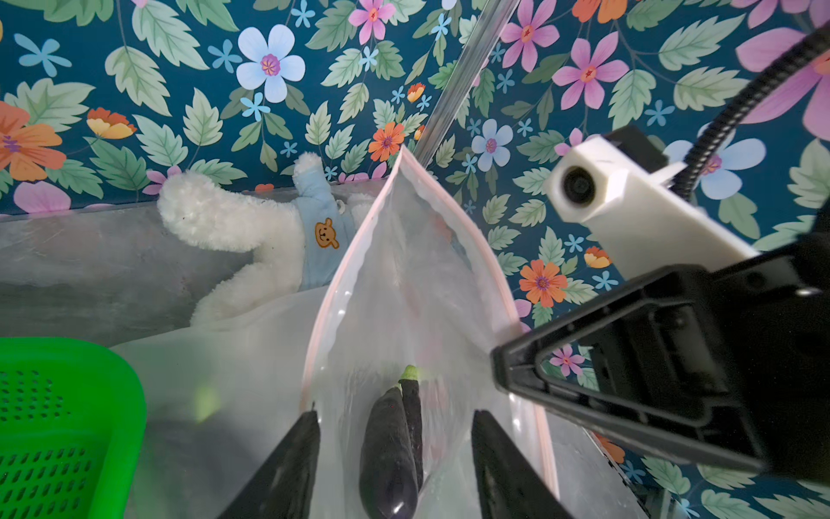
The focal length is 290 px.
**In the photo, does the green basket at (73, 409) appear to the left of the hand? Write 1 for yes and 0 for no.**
1

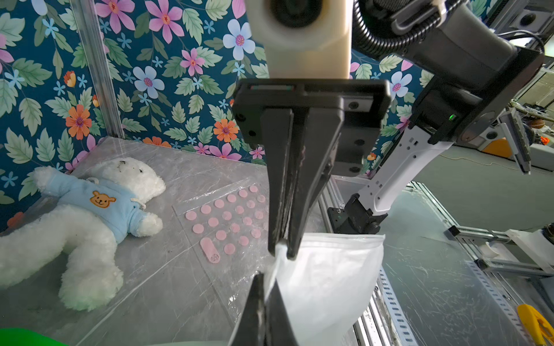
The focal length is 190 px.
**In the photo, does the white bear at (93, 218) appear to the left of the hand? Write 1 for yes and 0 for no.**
1

